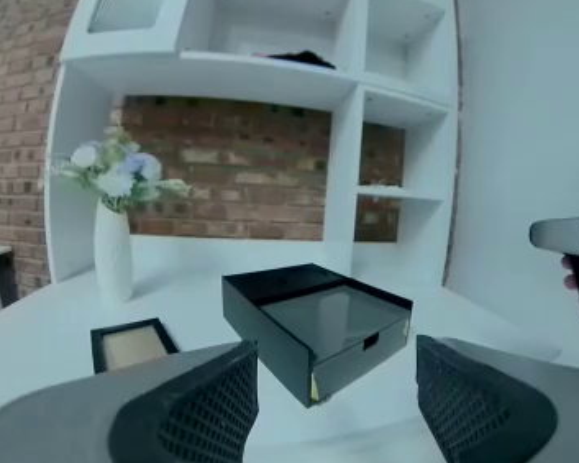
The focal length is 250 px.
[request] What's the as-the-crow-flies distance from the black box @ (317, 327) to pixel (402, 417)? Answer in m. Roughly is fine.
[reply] 0.15 m
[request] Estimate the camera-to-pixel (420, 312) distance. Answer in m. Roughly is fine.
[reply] 0.45 m
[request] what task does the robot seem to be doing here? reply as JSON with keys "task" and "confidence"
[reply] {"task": "approaching the black box on the white desk, possibly to open or pick it up", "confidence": "medium"}
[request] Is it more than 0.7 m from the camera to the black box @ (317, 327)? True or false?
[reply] false
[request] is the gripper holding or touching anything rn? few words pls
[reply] Nothing, jaws are empty
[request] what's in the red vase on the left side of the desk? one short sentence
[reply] The vase is white, not red, and it holds white and pale blue flowers with some greenery.
